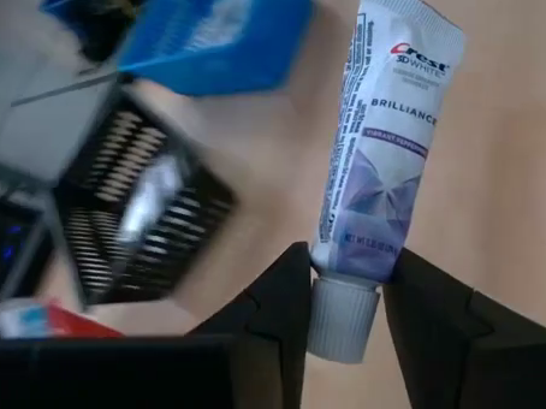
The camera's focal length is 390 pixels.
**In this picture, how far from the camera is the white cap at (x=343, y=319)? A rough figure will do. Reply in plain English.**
The picture puts the white cap at (x=343, y=319) at a depth of 9 cm.

